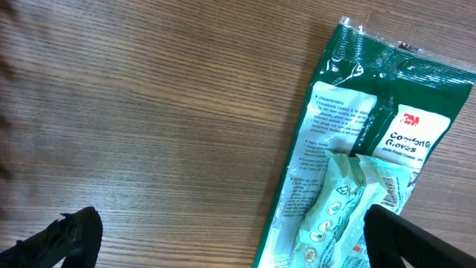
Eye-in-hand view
Judging by the image, which way, down or up, should the barcode at [390, 200] go to reach the package at [387, 94]?
up
Which direction in the image, down or up, should the package at [387, 94] be moved toward the pale green packet at [329, 246]?
down
right or left: gripper position relative to the package at [387, 94] in the photo?
left
Looking at the image, is the barcode at [390, 200] to the left or to the right of the gripper's fingertips?
right
As pictured, are the gripper fingers to the right or the left of the pale green packet at [329, 246]?
left
